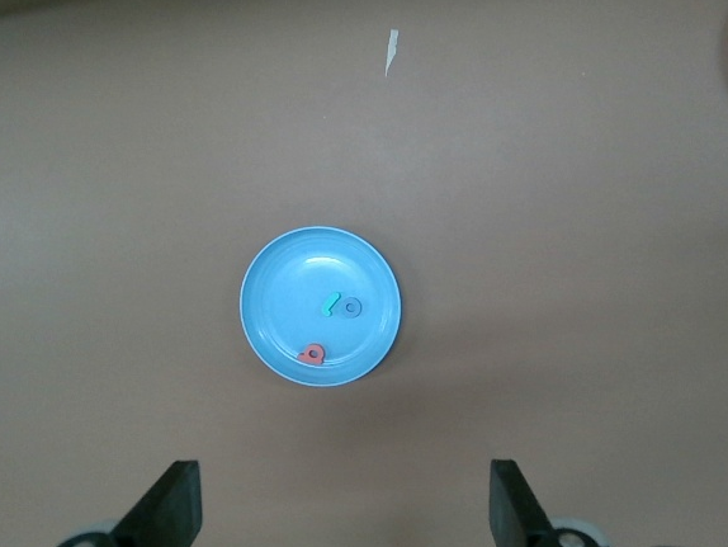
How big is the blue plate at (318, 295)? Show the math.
True span ≈ 19.6 cm
Opposite edges: (240, 306), (400, 306)
Span in pixels = 400 − 240 = 160 px
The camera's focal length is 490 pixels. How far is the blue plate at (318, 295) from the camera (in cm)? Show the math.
Distance = focal length × true span / span in pixels = 490 × 19.6 / 160 = 60.0 cm
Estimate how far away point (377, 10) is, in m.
0.58
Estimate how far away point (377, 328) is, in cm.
60.8
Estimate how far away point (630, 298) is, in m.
0.60
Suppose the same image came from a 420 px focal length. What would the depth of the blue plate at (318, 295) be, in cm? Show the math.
Distance = focal length × true span / span in pixels = 420 × 19.6 / 160 = 51.5 cm
